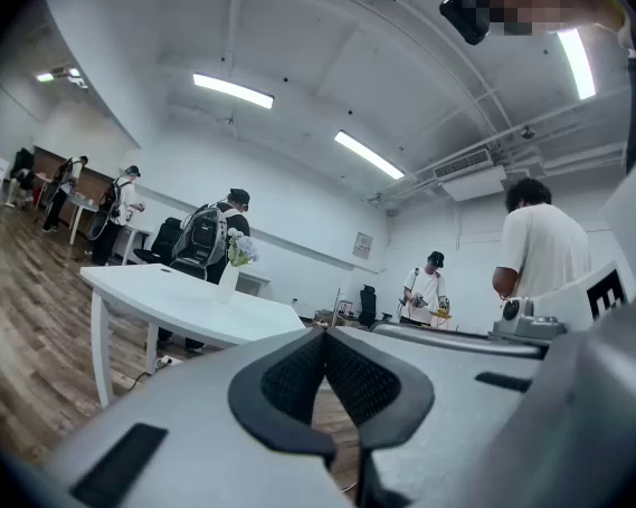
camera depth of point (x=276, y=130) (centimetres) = 265.8
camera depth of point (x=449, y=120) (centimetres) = 154.3
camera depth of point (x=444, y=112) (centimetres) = 148.2
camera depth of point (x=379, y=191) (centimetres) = 322.3
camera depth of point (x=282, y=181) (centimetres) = 319.0
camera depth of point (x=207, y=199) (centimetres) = 274.6
